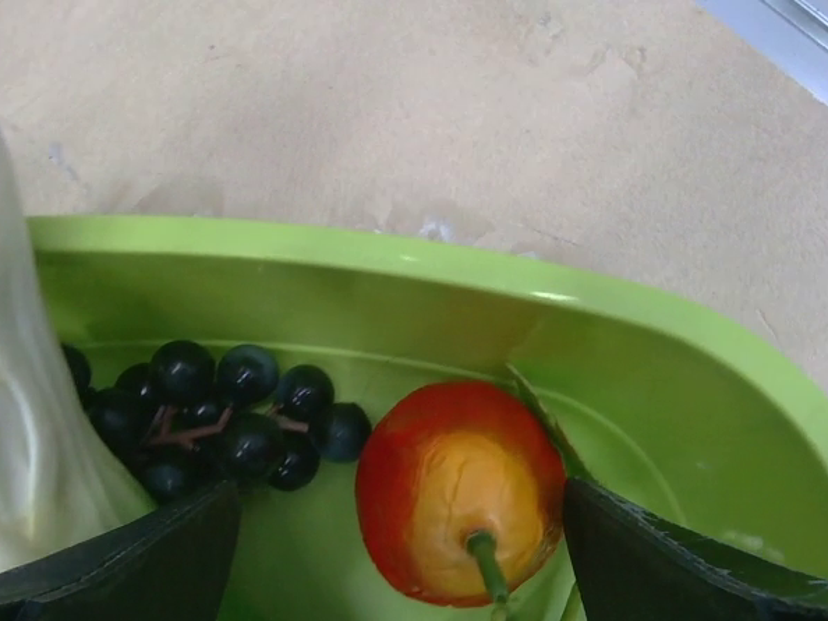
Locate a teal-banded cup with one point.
no teal-banded cup visible
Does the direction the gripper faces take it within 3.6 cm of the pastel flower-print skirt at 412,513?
no pastel flower-print skirt in view
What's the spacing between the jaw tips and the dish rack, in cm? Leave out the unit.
not in the image
Check whether the camera can see a red-orange fruit.
yes
